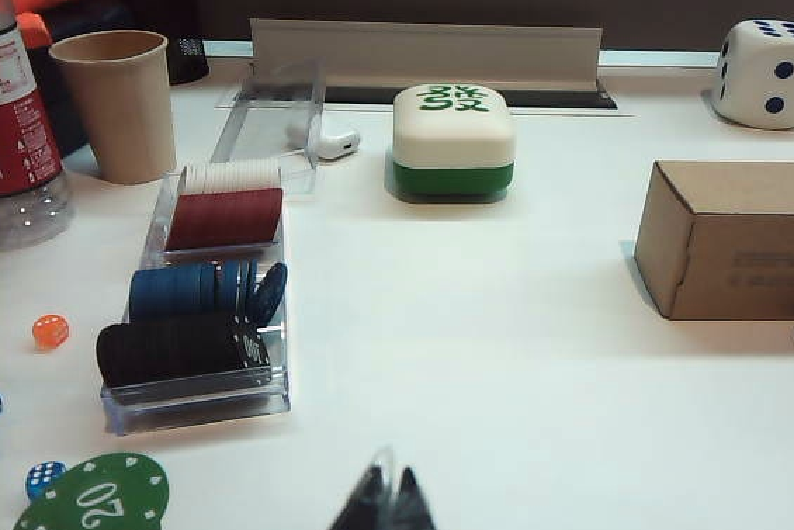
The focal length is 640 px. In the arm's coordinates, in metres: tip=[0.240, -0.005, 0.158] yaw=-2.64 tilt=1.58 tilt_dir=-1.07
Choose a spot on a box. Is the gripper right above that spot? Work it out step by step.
Box: at (742, 239)
Going straight down, the gripper lands: below the image
Gap right in the image ≈ 0.157 m
Gap up in the image ≈ 0.225 m
Image right, in the arm's axes = (cos(yaw), sin(yaw)) = (cos(-2.64), sin(-2.64)) = (-0.877, -0.481)
Image up, in the arm's axes = (-sin(yaw), cos(yaw)) = (0.481, -0.877)
Move = gap right * image right + gap up * image up = 0.157 * (-0.877, -0.481) + 0.225 * (0.481, -0.877) = (-0.029, -0.273) m
New position = tip + move = (0.240, -0.005) + (-0.029, -0.273) = (0.211, -0.278) m
Distance to move = sqrt((-0.029)^2 + (-0.273)^2) = 0.275 m
Lined up (within 0.02 m)? 0.275 >= 0.02, so no
